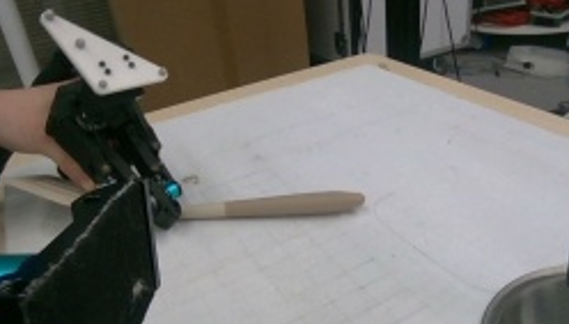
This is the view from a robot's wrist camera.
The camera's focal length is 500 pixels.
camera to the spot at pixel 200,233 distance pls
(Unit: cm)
41.1 cm
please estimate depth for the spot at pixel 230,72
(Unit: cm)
210.3 cm
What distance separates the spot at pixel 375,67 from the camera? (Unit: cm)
74.5 cm
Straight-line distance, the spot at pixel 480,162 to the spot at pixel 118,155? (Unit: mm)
320 mm
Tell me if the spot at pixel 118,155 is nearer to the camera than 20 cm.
no
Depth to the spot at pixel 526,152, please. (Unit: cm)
46.1 cm
